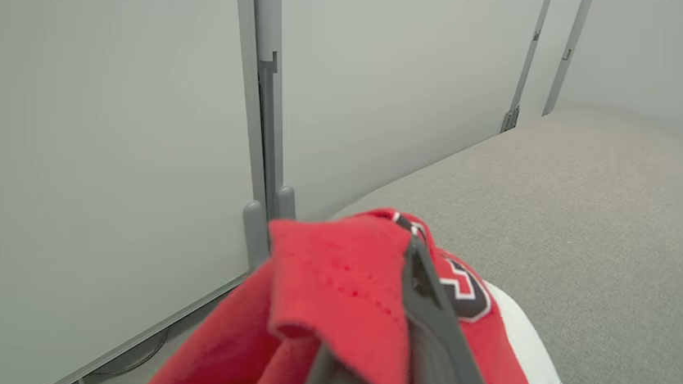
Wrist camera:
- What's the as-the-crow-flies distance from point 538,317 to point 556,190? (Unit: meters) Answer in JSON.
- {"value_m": 0.283}
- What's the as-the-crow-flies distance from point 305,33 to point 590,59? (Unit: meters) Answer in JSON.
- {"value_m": 1.085}
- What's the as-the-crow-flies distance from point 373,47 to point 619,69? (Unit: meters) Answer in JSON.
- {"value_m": 0.928}
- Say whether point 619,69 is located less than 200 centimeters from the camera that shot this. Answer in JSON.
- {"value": true}
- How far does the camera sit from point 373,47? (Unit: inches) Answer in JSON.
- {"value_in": 32.4}
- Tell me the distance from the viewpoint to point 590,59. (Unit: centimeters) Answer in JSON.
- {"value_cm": 127.5}
